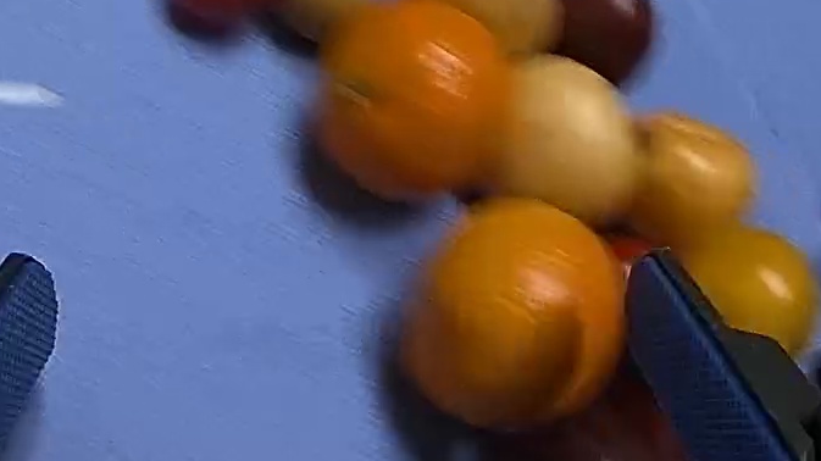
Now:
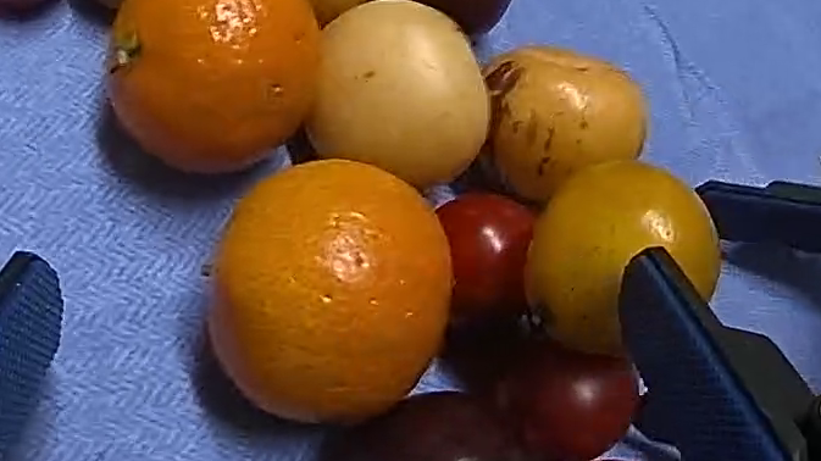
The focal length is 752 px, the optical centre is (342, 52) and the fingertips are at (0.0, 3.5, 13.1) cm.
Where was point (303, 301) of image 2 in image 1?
[516, 323]
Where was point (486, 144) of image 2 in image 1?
[636, 195]
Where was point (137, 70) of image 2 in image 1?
[367, 108]
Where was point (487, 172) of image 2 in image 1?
[631, 219]
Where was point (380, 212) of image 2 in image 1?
[572, 250]
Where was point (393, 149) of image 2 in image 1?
[566, 194]
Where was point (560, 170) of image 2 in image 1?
[692, 224]
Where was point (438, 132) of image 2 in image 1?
[602, 182]
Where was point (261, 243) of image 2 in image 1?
[478, 270]
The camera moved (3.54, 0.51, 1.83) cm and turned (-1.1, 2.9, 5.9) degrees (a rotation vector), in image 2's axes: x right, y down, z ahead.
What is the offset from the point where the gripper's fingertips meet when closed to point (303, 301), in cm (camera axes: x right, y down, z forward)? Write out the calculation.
In image 1: (516, 323)
Lens distortion: too large to triangulate
Depth ≈ 11.0 cm
Right of the camera ≈ -0.6 cm
Down from the camera ≈ 3.8 cm
Offset = (right, down, depth) - fingertips = (-0.6, 3.8, 11.0) - (0.0, 3.5, 13.1) = (-0.6, 0.3, -2.1) cm
Is that point where the fingertips would close? yes
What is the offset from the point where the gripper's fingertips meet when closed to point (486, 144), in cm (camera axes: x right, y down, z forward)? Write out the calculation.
In image 1: (636, 195)
Lens distortion: too large to triangulate
Depth ≈ 17.0 cm
Right of the camera = (x - centre x) * depth / focal length = (486 - 342) * 17.0 / 752 = 3.3 cm
Down from the camera = (y - centre y) * depth / focal length = (144 - 52) * 17.0 / 752 = 2.1 cm
Offset = (right, down, depth) - fingertips = (3.3, 2.1, 17.0) - (0.0, 3.5, 13.1) = (3.3, -1.4, 3.9) cm
Is that point where the fingertips would close? no
